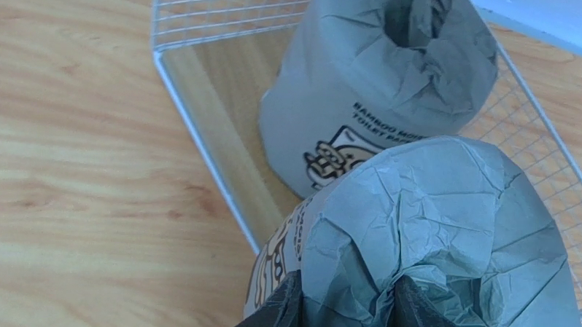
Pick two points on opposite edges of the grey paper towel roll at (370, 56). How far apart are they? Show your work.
Actual size ≈ 13.5 cm
Opposite edges: (261, 103), (477, 12)
Size in the image = sqrt((477 - 261)^2 + (103 - 12)^2) = 234 px
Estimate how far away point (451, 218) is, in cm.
13.9
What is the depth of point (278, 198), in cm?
29.9
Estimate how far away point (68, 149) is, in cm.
27.0
